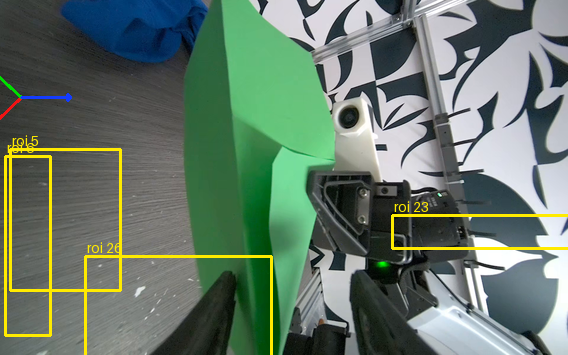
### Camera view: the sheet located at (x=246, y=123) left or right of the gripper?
Left.

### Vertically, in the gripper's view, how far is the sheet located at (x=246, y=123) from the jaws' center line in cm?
6.4 centimeters up.

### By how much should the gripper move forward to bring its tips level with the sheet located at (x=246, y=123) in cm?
3.2 centimeters.

